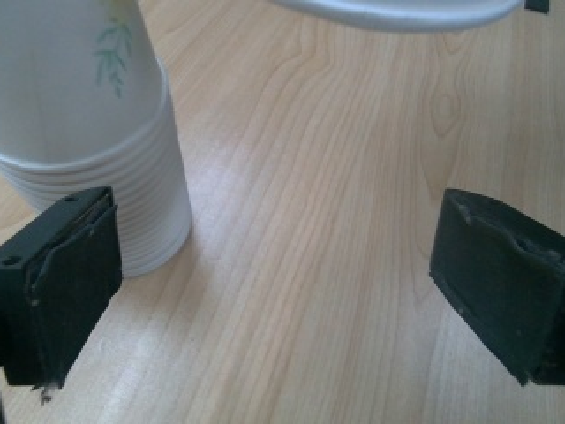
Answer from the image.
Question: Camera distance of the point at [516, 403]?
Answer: I'd say 19.3 centimetres.

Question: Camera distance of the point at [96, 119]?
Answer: I'd say 11.4 centimetres.

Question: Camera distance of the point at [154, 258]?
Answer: I'd say 19.5 centimetres.

